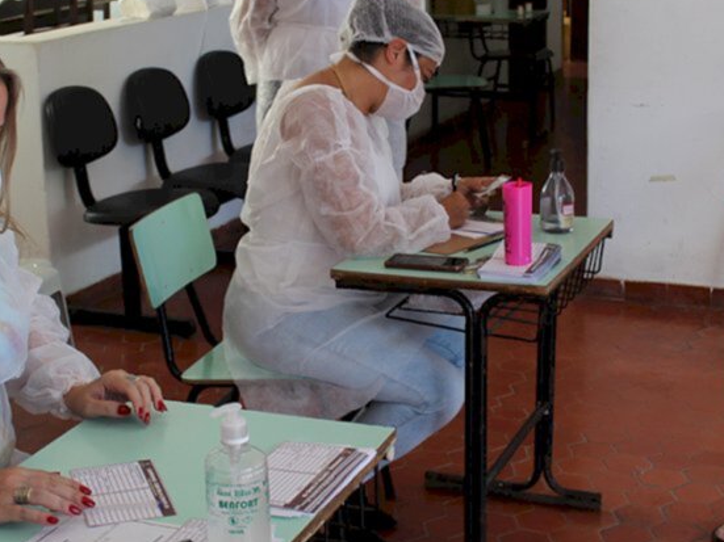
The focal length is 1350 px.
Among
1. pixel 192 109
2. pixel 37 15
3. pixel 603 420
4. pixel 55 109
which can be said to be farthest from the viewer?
pixel 37 15

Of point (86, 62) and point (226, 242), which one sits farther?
point (226, 242)

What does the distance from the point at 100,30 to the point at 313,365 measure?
8.57ft

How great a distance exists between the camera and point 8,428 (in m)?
2.30

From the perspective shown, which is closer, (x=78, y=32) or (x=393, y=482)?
(x=393, y=482)

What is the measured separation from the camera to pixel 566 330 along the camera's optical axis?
5.05 m

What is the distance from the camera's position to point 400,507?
12.1 ft

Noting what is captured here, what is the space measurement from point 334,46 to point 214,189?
3.12 feet

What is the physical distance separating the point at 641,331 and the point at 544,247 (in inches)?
80.2

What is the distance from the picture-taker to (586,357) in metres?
4.76

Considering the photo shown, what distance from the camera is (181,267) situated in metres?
3.42

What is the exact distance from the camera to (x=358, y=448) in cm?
212

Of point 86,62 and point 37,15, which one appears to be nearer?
point 86,62

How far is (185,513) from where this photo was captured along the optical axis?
1.93 meters

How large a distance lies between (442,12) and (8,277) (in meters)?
6.54

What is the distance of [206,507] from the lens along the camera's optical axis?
6.26ft

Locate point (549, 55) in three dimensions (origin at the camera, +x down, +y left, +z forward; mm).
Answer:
(-1320, -1151, 8249)

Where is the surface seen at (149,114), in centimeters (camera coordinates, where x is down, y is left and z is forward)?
(-64, 87, 550)

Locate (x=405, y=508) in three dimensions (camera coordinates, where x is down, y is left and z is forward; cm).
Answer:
(64, -12, 368)

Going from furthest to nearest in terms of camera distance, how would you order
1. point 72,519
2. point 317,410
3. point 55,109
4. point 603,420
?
point 55,109 → point 603,420 → point 317,410 → point 72,519

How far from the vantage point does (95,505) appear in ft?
6.38

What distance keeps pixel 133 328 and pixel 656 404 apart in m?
1.99

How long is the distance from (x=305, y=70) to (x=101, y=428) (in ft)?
8.45
